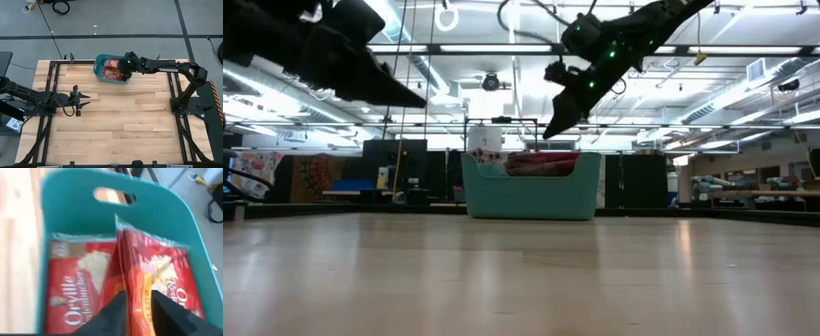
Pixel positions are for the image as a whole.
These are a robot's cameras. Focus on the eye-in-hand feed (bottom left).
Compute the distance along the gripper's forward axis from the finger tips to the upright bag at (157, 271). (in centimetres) 6.6
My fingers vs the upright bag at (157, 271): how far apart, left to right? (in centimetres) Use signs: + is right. 2.2
